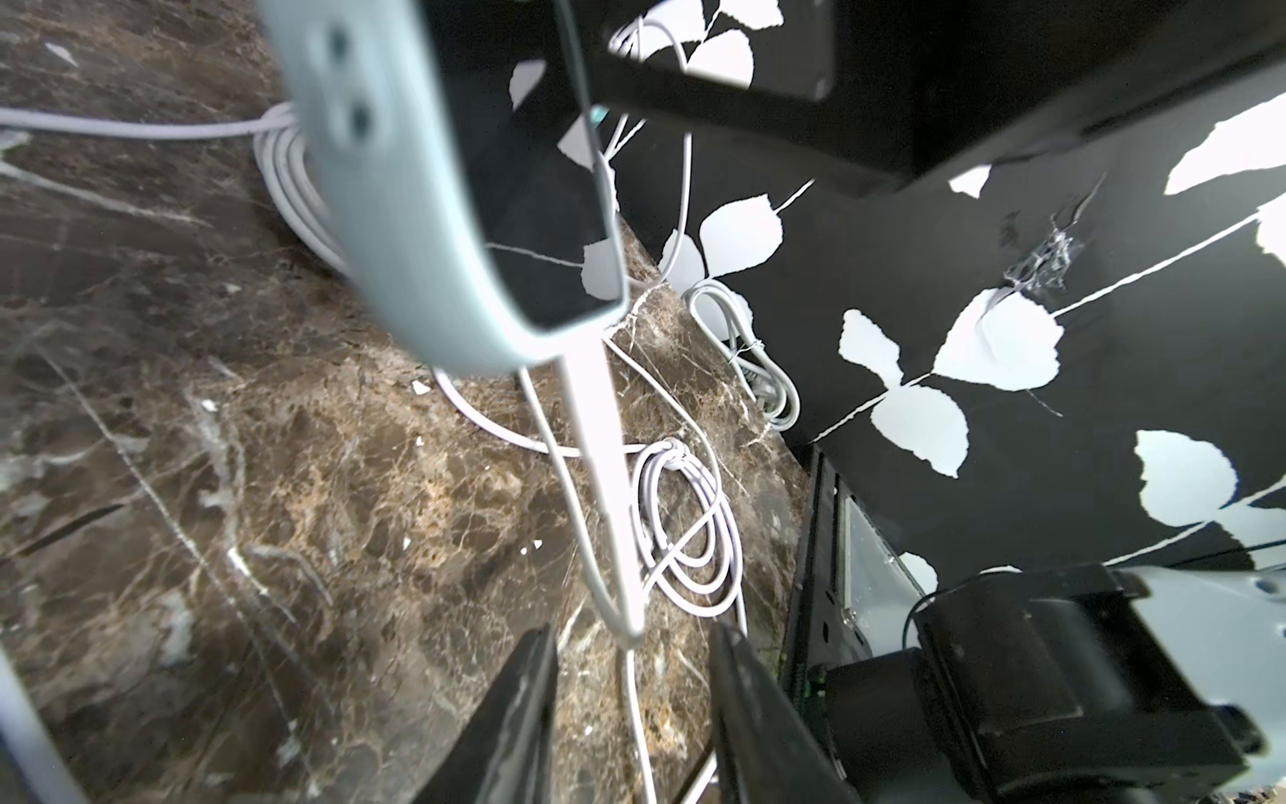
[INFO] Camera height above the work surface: 15.8cm
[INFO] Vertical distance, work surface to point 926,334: 15.5cm
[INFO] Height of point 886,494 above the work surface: 3.1cm
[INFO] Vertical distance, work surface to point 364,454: 0.0cm
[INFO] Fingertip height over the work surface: 8.3cm
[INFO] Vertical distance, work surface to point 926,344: 15.0cm
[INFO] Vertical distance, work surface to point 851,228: 15.5cm
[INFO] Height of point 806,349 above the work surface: 5.2cm
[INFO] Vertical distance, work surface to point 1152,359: 28.1cm
